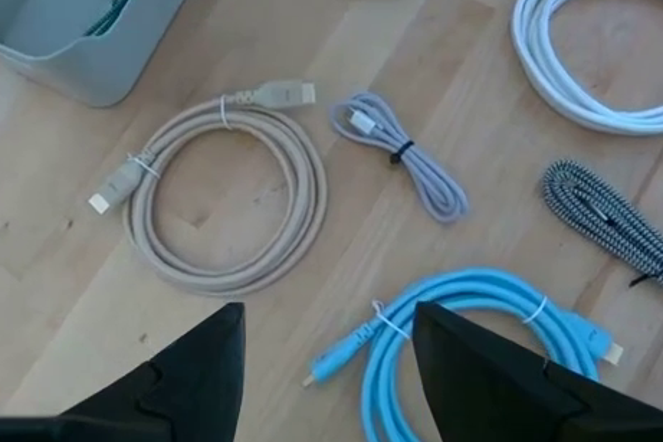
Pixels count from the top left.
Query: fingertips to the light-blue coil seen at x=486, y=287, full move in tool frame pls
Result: Right: 113 millimeters / down: 70 millimeters / forward: 159 millimeters.
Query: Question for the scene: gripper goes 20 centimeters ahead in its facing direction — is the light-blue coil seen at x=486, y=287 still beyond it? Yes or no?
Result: No.
